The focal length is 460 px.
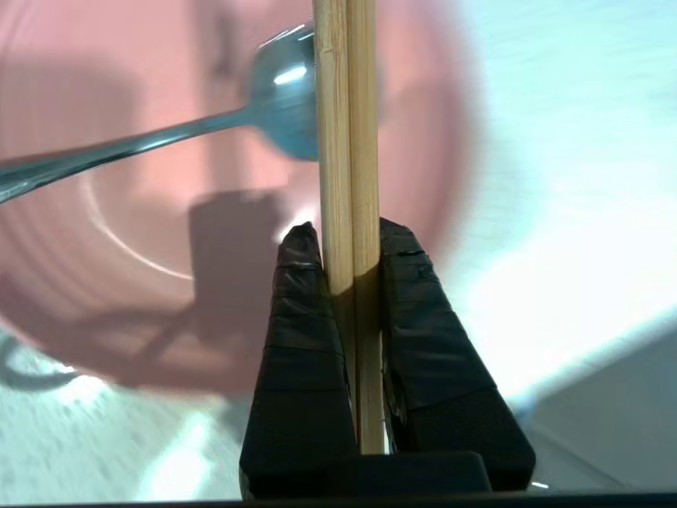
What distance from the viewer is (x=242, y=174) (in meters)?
0.194

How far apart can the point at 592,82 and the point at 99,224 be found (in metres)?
0.265

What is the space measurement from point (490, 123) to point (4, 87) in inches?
8.52

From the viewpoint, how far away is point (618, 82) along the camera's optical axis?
26.9 centimetres

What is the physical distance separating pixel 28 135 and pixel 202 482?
0.162m

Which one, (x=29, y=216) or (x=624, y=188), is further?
(x=624, y=188)

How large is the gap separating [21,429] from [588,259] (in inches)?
11.57

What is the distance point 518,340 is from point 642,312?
0.085 meters

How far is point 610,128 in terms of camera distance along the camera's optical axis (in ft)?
0.881

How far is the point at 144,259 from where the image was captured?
0.184 metres

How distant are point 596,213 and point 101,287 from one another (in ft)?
0.849

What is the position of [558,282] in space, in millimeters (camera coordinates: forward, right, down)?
(260, 121, 16)

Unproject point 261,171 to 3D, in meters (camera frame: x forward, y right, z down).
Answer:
(0.196, -0.034, -0.036)

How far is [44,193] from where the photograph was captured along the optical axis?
169 mm

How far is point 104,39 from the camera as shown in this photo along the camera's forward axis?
0.173 metres

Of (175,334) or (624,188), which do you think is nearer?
(175,334)

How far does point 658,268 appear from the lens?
28.3cm

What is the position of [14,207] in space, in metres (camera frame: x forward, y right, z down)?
(0.163, -0.122, -0.017)

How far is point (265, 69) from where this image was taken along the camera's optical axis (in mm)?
192

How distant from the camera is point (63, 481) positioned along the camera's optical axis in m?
0.184
